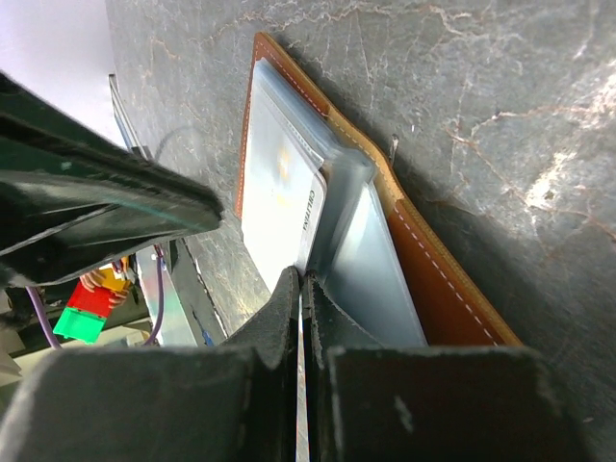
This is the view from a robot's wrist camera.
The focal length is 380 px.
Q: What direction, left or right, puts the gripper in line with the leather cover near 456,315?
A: The leather cover near 456,315? right.
